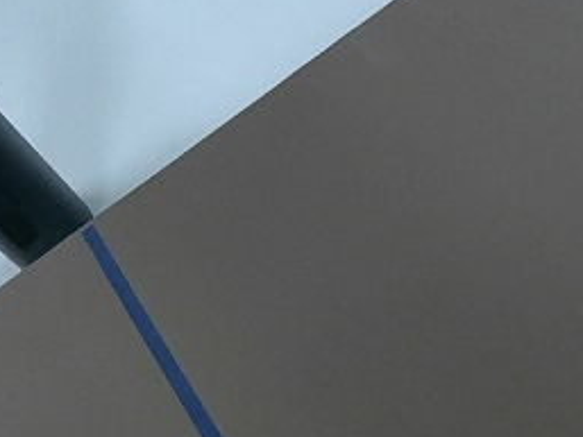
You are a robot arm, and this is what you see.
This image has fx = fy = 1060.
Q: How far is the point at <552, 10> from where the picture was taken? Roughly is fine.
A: 26 inches.
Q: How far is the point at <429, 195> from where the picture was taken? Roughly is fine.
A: 24 inches.
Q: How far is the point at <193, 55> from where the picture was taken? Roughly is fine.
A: 35 inches.
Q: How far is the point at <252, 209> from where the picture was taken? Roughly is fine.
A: 26 inches.
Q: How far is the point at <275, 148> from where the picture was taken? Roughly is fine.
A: 26 inches.
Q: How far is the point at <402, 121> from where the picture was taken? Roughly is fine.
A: 26 inches.
